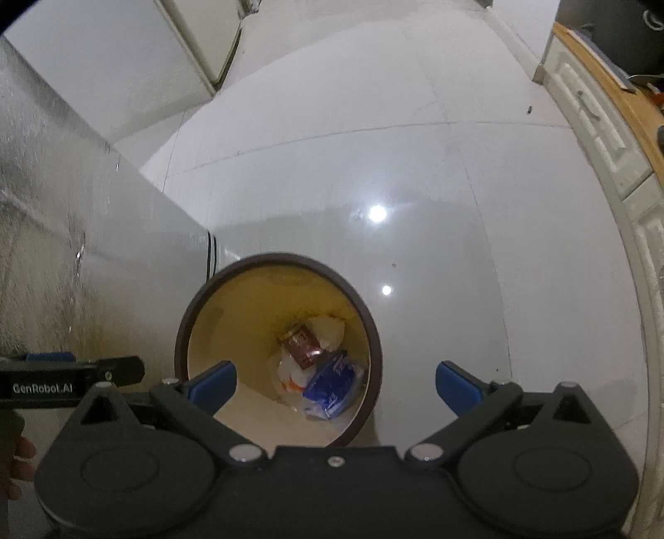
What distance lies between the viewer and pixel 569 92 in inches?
21.92

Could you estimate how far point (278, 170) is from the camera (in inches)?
27.96

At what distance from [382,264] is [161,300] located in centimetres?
42.0

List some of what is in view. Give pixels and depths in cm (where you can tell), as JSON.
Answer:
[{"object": "silvery textured panel", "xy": [50, 249]}, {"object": "brown packet", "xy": [303, 346], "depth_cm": 53.8}, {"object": "blue plastic wrapper", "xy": [332, 384], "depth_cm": 52.9}, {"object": "wooden counter", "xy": [631, 106]}]

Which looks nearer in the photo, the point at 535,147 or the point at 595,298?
the point at 595,298

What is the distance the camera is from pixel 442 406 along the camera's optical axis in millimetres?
526

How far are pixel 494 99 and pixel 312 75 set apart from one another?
21.79 inches

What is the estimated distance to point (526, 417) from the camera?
0.07m

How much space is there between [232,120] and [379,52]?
53.0 centimetres

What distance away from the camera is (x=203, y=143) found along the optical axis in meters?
0.78

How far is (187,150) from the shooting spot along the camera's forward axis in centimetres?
78.9

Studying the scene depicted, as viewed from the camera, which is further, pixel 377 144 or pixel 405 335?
pixel 377 144

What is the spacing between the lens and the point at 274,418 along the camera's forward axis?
0.48 metres

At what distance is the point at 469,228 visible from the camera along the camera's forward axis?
1.986ft

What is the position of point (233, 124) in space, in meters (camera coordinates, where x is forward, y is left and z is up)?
(0.786, 0.315, 0.485)

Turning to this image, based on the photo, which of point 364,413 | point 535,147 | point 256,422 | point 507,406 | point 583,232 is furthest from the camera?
point 535,147

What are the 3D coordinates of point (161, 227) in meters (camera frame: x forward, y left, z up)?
(0.471, 0.313, 0.107)

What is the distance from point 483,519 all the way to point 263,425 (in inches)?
18.23
